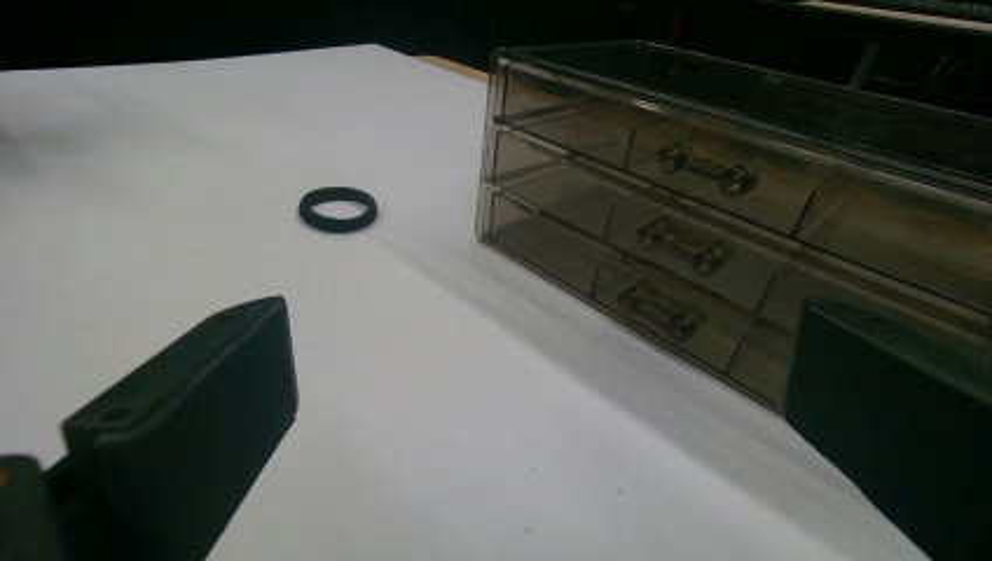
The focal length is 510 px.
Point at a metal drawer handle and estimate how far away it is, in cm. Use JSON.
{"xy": [707, 255], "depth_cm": 20.4}
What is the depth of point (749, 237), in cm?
19.0
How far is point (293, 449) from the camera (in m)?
0.172
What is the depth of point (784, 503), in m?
0.172
